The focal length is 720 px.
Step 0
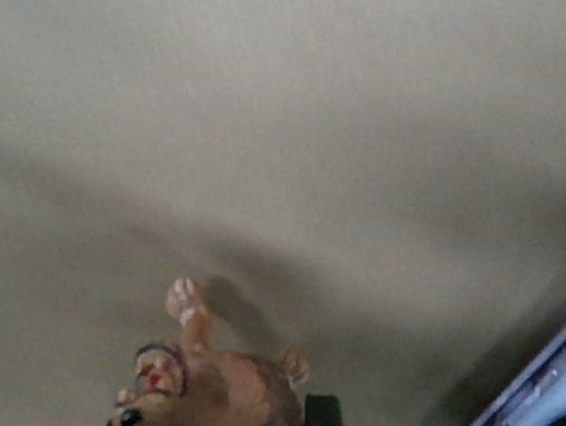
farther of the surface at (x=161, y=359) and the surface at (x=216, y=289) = The surface at (x=216, y=289).
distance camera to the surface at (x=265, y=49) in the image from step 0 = 16.2 centimetres.
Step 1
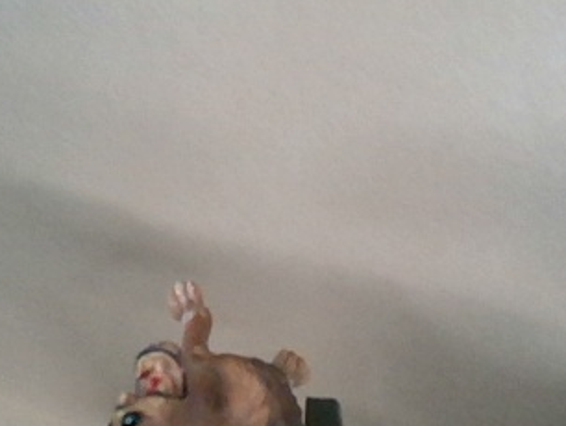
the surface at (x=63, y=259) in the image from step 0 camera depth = 17.8 centimetres.
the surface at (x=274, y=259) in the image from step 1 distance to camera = 24.8 centimetres.
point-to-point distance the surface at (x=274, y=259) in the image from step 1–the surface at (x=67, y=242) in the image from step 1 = 7.3 centimetres.
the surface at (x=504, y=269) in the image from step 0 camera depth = 18.5 centimetres.
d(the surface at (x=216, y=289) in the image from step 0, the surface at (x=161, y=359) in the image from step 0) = 6.8 centimetres.
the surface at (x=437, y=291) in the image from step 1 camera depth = 24.8 centimetres.
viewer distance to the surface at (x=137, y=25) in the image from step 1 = 23.2 centimetres.
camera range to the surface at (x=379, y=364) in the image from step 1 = 25.5 centimetres.
